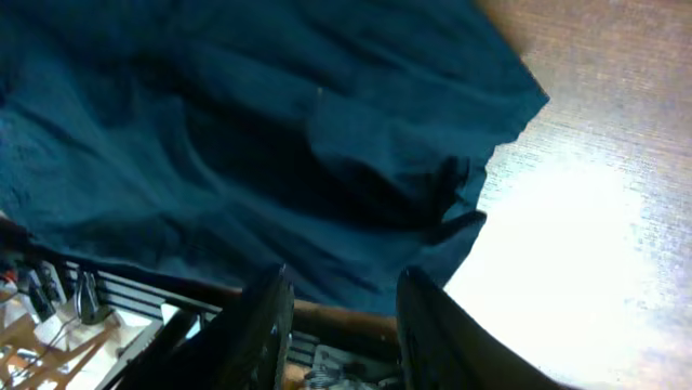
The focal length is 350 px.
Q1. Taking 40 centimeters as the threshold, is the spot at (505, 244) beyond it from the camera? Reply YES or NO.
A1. NO

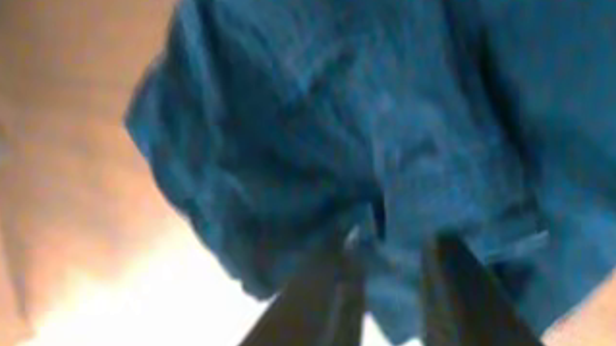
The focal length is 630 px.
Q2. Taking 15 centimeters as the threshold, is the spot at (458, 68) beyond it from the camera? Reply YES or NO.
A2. YES

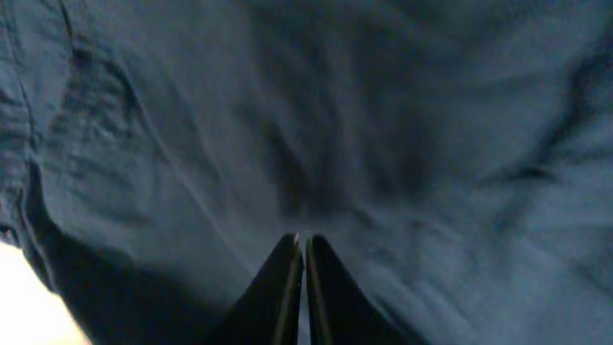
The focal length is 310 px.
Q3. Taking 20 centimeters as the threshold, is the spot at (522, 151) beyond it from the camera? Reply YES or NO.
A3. NO

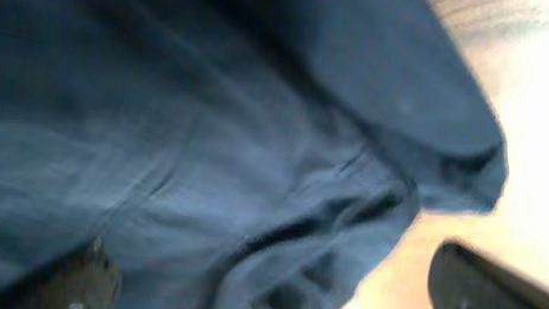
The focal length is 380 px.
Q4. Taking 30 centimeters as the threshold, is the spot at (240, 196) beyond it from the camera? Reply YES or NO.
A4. NO

